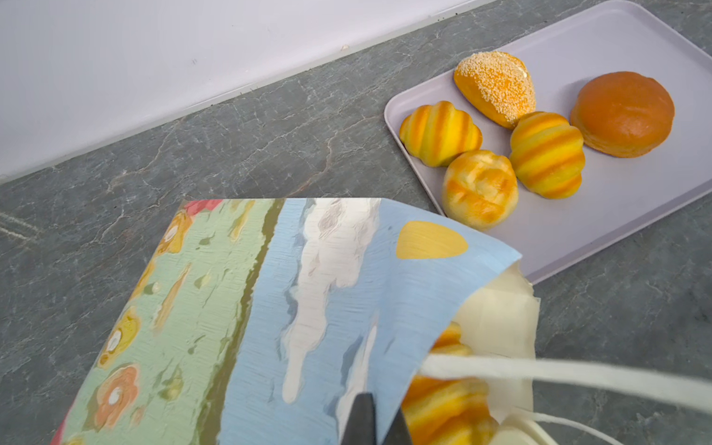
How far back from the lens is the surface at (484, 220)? 12.0 inches
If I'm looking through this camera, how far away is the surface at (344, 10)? 18.4 inches
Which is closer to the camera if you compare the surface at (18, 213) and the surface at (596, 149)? the surface at (596, 149)
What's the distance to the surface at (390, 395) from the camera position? 3.2 inches
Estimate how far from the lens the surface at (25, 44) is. 15.3 inches
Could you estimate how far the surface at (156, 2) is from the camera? 15.6 inches
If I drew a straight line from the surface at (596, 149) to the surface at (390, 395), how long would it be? 15.5 inches
